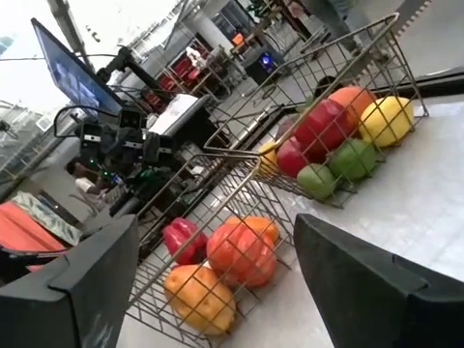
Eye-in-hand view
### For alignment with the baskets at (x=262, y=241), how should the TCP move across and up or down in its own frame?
7.7 centimeters to the right, 14.1 centimeters down.

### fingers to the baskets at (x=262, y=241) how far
Approximately 26.9 centimeters.

